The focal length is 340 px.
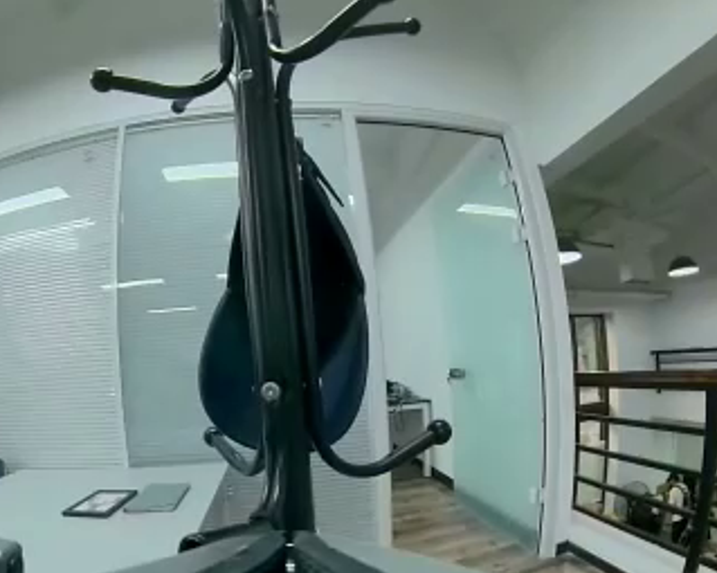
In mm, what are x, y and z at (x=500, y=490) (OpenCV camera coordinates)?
(942, 1216, 1844)

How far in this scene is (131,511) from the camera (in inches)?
25.16

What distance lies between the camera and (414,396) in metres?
2.806

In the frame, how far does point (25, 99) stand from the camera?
134.8cm

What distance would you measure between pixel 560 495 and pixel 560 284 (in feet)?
3.618

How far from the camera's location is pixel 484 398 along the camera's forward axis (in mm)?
2116

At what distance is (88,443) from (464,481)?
2440 millimetres

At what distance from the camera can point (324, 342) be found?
0.875 ft

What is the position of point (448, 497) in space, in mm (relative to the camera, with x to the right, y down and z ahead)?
(792, 1644, 2391)

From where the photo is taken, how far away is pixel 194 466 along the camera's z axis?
1.110m

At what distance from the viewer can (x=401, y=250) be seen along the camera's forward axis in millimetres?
2548

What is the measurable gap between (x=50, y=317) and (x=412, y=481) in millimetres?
3057

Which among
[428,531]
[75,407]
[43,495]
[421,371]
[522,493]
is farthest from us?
[421,371]

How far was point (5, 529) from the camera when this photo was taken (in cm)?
41.3

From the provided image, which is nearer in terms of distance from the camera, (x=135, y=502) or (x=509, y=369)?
(x=135, y=502)

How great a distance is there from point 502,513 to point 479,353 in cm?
102.5

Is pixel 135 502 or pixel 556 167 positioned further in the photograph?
pixel 556 167

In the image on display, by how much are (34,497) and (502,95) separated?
2.981m

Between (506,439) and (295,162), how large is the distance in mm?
2107

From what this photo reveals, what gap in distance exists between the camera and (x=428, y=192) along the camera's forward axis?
2469 mm

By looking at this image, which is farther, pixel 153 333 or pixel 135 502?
pixel 153 333

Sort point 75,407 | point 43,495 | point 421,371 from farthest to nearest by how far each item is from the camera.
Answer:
point 421,371, point 75,407, point 43,495

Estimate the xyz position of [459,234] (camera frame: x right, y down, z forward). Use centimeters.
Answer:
(68.2, -35.7, 236.2)
